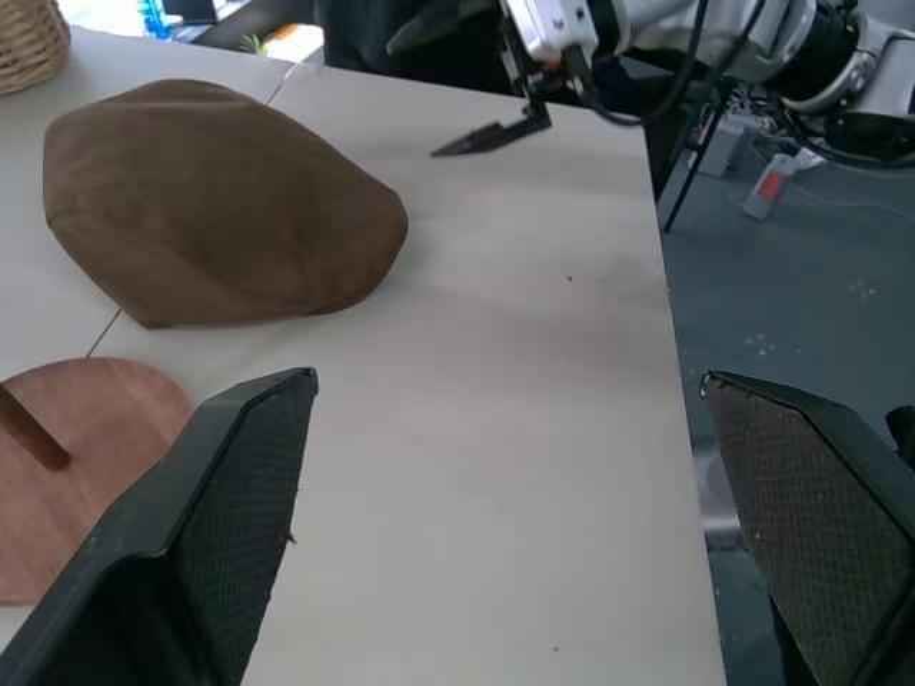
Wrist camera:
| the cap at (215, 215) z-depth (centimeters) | 35.0 |
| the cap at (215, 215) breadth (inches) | 8.7 |
